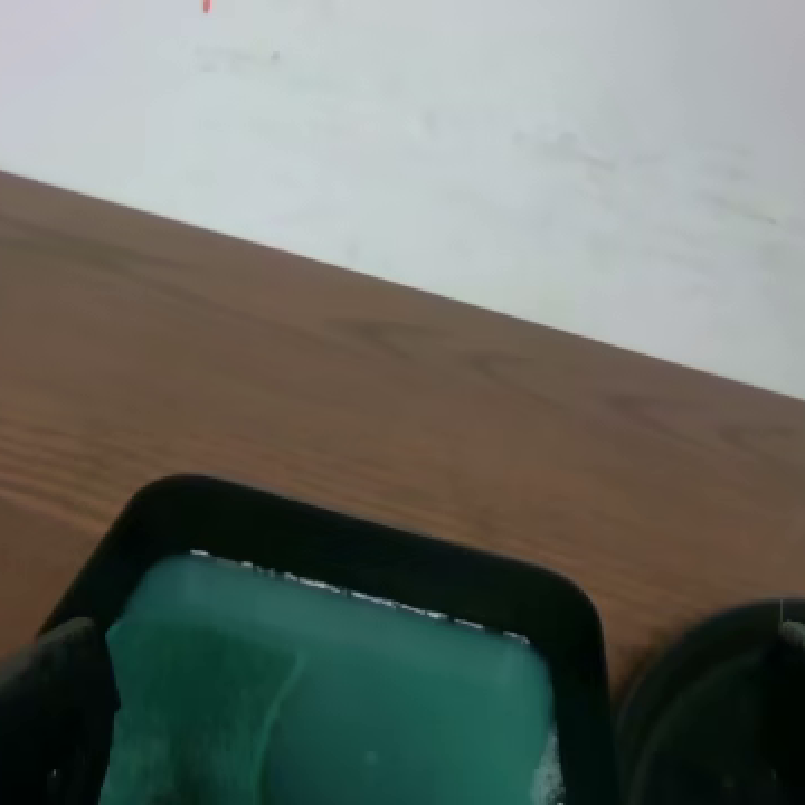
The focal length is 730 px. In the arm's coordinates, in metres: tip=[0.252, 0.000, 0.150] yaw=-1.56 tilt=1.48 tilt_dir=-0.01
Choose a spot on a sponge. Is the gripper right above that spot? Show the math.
Sponge: pixel (323, 694)
Going straight down, the gripper lands: below the picture
Error right in the picture ~ 0.003 m
Error up in the picture ~ 0.108 m
Picture right, in the arm's axes = (cos(yaw), sin(yaw)) = (cos(-1.56), sin(-1.56)) = (0.011, -1.000)
Picture up, in the arm's axes = (-sin(yaw), cos(yaw)) = (1.000, 0.011)
Move = error right * picture right + error up * picture up = 0.003 * (0.011, -1.000) + 0.108 * (1.000, 0.011) = (0.108, -0.002) m
New position = tip + move = (0.252, 0.000) + (0.108, -0.002) = (0.360, -0.002) m
Length of the move = sqrt(0.108**2 + (-0.002)**2) = 0.108 m
Lined up (within 0.02 m)? 0.108 >= 0.02, so no
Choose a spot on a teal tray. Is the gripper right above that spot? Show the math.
Teal tray: pixel (367, 548)
Going straight down, the gripper lands: below the picture
Error right in the picture ~ 0.010 m
Error up in the picture ~ 0.168 m
Picture right, in the arm's axes = (cos(yaw), sin(yaw)) = (cos(-1.56), sin(-1.56)) = (0.011, -1.000)
Picture up, in the arm's axes = (-sin(yaw), cos(yaw)) = (1.000, 0.011)
Move = error right * picture right + error up * picture up = 0.010 * (0.011, -1.000) + 0.168 * (1.000, 0.011) = (0.168, -0.008) m
New position = tip + move = (0.252, 0.000) + (0.168, -0.008) = (0.420, -0.008) m
Length of the move = sqrt(0.168**2 + (-0.008)**2) = 0.168 m
Lined up (within 0.02 m)? 0.168 >= 0.02, so no
